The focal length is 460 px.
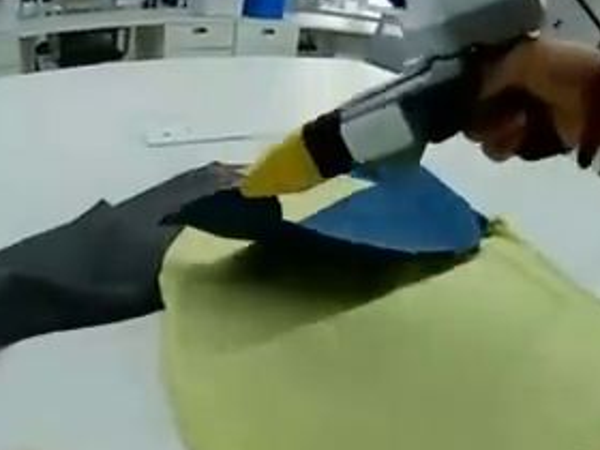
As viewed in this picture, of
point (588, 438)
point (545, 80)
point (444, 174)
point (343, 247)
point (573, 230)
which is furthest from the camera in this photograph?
point (444, 174)

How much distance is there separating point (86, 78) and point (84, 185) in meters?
0.563

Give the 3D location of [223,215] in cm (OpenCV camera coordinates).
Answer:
(-4.6, -0.6, 27.3)

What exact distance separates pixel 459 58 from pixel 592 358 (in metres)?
0.251

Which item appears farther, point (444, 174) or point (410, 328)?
point (444, 174)

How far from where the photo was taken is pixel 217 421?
21.5 centimetres

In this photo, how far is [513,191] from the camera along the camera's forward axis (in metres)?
0.557

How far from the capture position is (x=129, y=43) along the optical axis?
2930 millimetres

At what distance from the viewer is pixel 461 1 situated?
17.9 centimetres

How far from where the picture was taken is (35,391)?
0.688 feet

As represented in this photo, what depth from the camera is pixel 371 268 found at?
0.352 m

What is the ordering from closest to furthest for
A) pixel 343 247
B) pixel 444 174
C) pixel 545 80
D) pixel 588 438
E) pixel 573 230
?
pixel 545 80 → pixel 588 438 → pixel 343 247 → pixel 573 230 → pixel 444 174

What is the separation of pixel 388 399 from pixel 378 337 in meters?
0.052

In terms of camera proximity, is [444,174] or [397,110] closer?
[397,110]

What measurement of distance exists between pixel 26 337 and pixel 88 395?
0.067m

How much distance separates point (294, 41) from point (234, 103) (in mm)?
2087

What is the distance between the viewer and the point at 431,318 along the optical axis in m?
0.309

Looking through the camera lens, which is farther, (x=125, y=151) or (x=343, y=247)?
(x=125, y=151)

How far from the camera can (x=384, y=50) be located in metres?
2.804

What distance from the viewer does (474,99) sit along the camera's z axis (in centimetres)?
20.1

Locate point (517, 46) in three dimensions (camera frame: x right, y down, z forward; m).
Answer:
(0.105, -0.089, 0.190)

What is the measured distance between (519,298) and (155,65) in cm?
93.2

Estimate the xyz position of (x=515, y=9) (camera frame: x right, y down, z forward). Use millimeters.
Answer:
(100, -104, 179)
